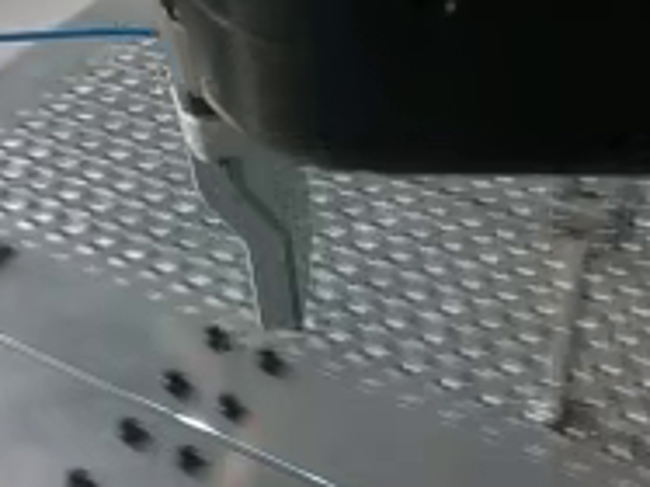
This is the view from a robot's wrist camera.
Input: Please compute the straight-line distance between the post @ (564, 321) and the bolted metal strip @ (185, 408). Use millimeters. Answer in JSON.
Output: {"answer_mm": 171}
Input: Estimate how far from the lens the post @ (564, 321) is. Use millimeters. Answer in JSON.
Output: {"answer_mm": 412}
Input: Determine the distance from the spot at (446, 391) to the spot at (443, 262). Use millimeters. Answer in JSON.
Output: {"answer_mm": 82}
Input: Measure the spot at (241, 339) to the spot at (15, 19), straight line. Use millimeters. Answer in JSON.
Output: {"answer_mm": 1749}
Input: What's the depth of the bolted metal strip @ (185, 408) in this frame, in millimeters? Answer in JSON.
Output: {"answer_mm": 470}
